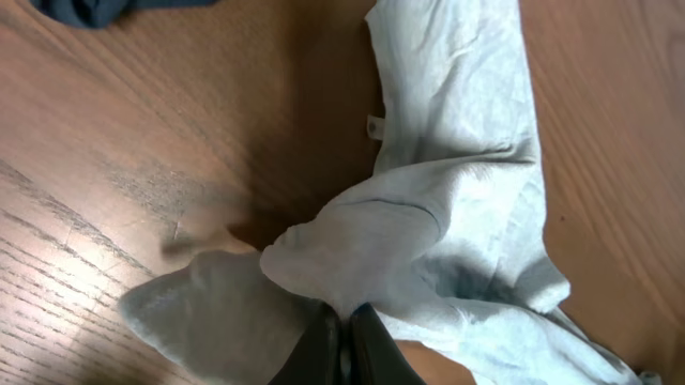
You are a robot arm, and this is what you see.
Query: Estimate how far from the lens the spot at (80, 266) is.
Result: The camera is 19.8 cm from the spot at (80, 266).
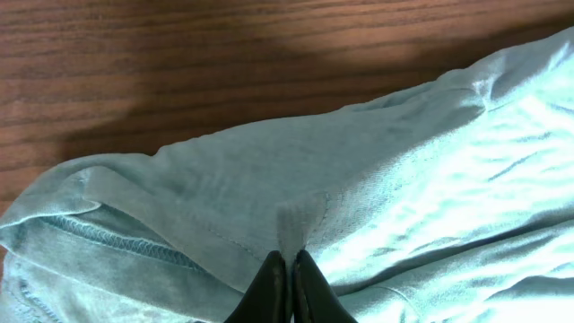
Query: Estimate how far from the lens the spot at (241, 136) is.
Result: The camera is 16.7 cm from the spot at (241, 136).
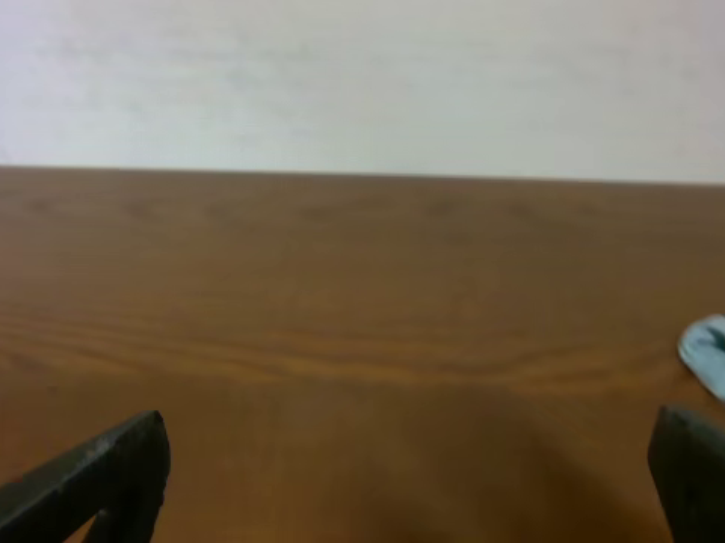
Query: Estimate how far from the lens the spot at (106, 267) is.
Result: The camera is 45.8 cm from the spot at (106, 267).
